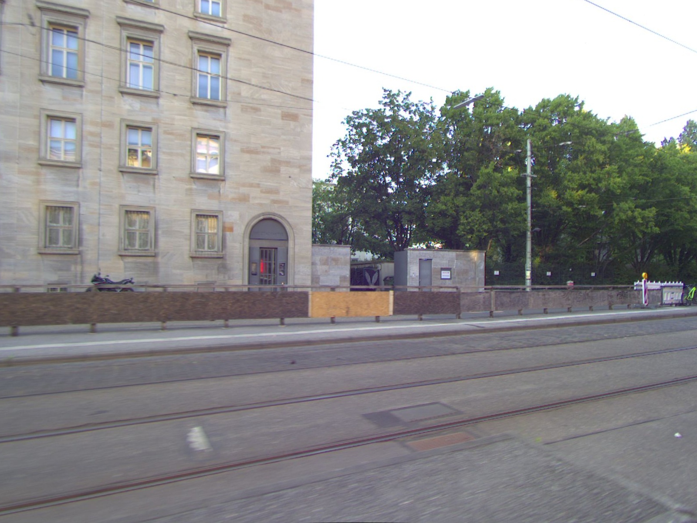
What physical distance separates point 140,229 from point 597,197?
3291cm

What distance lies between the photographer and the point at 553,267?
32700mm

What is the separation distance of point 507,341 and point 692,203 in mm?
32609

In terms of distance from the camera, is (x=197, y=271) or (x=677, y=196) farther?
(x=677, y=196)

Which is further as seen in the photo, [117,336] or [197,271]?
[197,271]

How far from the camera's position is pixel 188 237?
2303 cm

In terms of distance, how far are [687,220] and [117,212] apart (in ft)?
125

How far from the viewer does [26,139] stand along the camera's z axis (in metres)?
20.7

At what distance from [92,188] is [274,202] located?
897 centimetres

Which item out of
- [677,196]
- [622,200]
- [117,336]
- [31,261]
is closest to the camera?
[117,336]

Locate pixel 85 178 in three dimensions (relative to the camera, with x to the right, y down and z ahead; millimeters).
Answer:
(-12959, -3888, 21530)

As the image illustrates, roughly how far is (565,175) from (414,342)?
85.2 ft

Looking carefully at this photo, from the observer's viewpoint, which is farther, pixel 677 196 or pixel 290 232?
pixel 677 196

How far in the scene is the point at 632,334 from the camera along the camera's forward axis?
10381 millimetres

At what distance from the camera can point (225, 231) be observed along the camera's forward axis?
23676 millimetres

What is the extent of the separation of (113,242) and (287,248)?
346 inches

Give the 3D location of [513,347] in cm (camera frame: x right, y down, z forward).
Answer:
(328, 164, 841)

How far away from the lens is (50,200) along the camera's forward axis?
21.0m

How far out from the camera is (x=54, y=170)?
2113 centimetres

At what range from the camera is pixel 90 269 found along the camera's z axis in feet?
70.5

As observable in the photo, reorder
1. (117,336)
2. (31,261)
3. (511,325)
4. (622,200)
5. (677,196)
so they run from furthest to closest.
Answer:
(677,196) → (622,200) → (31,261) → (511,325) → (117,336)

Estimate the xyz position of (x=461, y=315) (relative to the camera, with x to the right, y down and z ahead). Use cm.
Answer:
(364, 168, 1371)

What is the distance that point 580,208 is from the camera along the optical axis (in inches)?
1202
